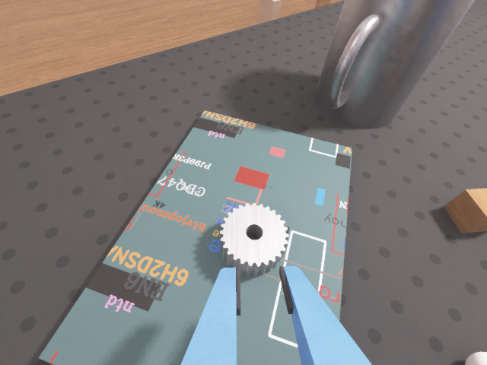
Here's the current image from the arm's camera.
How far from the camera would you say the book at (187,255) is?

15.8 centimetres

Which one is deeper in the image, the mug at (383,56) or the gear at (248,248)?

the mug

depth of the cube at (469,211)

18.4 centimetres

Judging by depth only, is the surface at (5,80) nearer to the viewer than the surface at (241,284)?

no

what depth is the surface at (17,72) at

174.8 centimetres

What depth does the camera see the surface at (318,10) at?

44.4 centimetres

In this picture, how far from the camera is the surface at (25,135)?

22.5 centimetres

